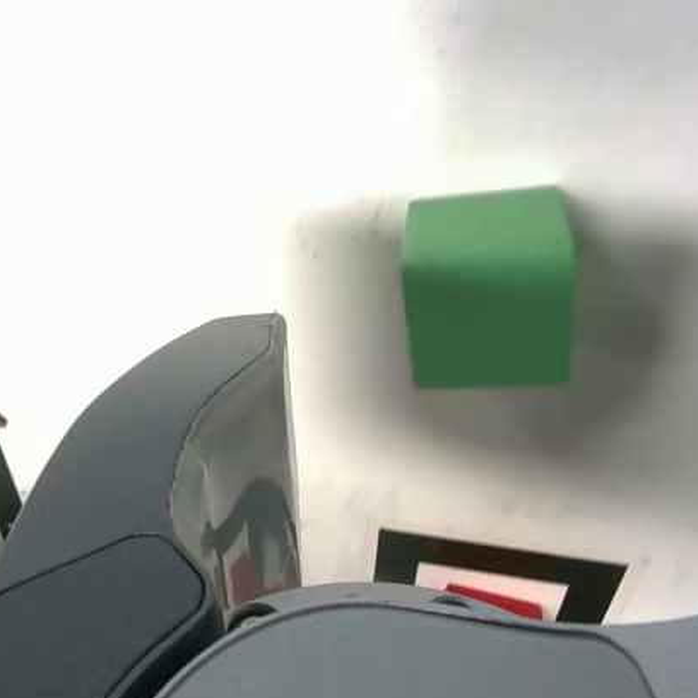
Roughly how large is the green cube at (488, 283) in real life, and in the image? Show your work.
Physical size ≈ 5.3 cm
Opposite edges: (486, 193), (491, 385)
Size in the image = √((491 - 486)² + (385 - 193)²) = 192 px
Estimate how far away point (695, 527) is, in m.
0.24
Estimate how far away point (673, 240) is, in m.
0.18
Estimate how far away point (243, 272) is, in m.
0.22
